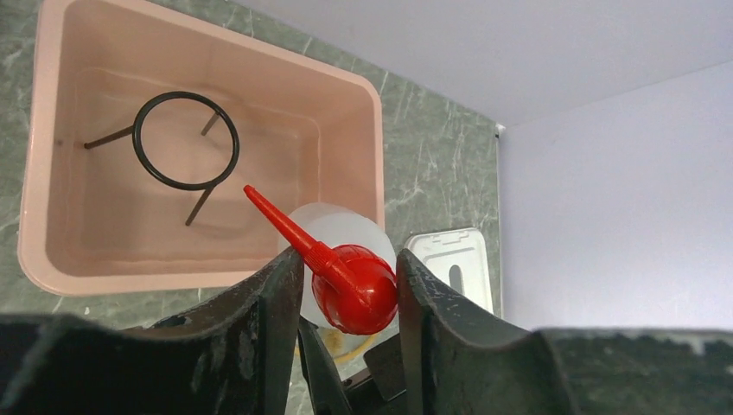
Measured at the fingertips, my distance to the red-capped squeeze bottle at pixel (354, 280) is 0.016 m.
